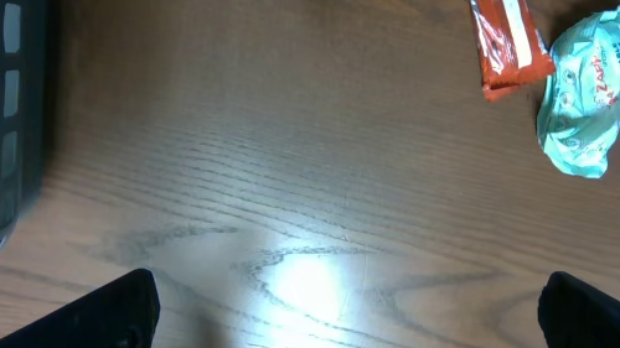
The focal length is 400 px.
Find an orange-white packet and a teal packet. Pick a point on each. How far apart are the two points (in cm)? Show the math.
Orange-white packet: at (515, 58), depth ≈ 27.3 cm
Teal packet: at (579, 119), depth ≈ 28.4 cm
Difference in the image plane ≈ 6.5 cm
Depth difference = 28.4 − 27.3 = 1.1 cm
Straight-line distance = √(difference in the image plane² + depth difference²) = √(6.5² + 1.1²) = 6.6 cm
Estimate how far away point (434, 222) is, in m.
0.326
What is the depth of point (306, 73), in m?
0.293
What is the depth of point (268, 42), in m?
0.286
